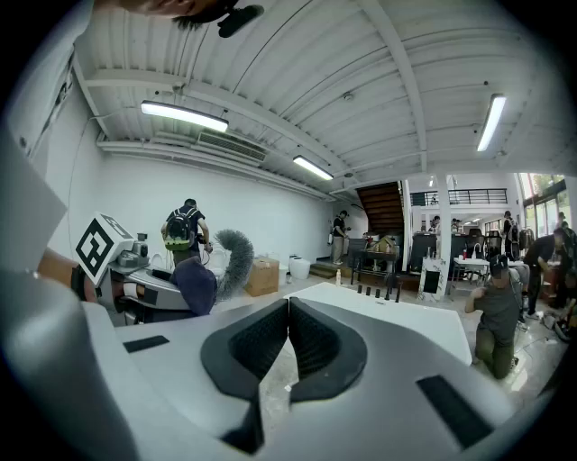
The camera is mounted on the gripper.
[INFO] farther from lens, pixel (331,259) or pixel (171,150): pixel (331,259)
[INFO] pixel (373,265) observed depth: 2.9 metres
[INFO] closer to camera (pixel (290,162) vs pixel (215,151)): pixel (215,151)
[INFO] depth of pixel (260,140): 2.1 metres
